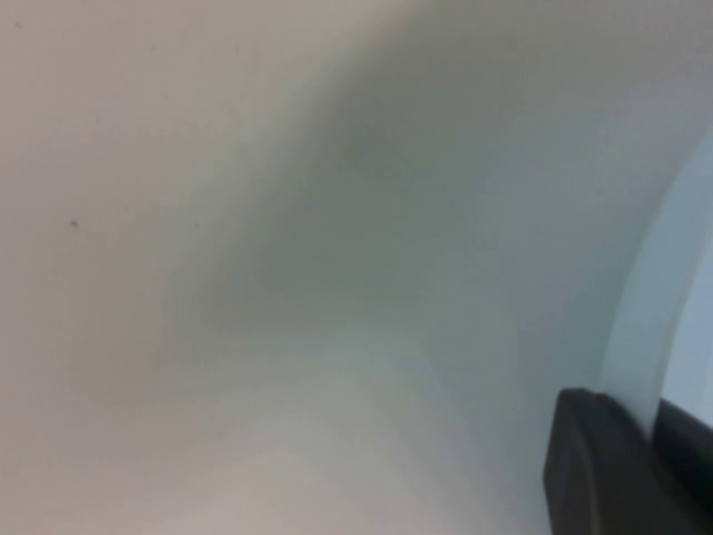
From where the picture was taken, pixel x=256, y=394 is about 14.0 cm away.
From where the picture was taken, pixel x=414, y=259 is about 14.8 cm away.
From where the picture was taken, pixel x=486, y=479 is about 15.1 cm away.
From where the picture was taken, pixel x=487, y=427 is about 15.1 cm away.
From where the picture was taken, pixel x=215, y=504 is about 13.7 cm away.
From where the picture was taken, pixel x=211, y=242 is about 13.9 cm away.
